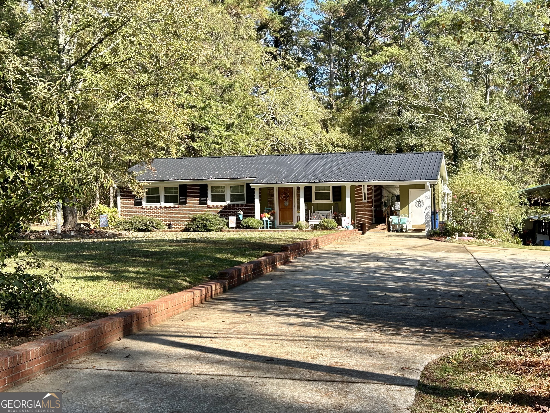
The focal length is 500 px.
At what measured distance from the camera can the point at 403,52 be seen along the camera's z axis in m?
43.2

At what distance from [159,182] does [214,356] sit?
2475 centimetres

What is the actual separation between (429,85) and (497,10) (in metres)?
7.05

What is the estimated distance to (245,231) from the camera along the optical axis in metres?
24.9

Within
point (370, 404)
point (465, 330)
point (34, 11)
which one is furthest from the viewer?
point (34, 11)

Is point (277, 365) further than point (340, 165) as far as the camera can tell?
No

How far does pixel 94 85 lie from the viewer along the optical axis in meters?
20.4

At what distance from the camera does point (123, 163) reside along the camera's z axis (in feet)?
76.8

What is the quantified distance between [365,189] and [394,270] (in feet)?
55.3

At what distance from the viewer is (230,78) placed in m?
38.9

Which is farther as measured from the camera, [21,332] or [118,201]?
[118,201]

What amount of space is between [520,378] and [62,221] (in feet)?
81.0

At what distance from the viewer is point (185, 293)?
25.1 ft

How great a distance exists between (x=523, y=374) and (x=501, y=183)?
63.9 ft

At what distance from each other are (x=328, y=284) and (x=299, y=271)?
6.36 feet

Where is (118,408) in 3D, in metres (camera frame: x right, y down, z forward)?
(-1.23, 1.58, 3.94)

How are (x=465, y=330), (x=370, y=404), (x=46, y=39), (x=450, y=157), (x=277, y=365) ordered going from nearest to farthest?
1. (x=370, y=404)
2. (x=277, y=365)
3. (x=465, y=330)
4. (x=46, y=39)
5. (x=450, y=157)

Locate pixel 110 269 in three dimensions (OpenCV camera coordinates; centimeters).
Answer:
(-328, 126, 1002)

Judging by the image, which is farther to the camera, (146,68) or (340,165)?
(340,165)

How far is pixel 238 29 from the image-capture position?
1650 inches

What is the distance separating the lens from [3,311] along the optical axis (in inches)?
241

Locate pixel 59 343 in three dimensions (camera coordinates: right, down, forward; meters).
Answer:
(-2.15, 1.36, 5.00)

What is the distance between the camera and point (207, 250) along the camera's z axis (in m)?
14.0
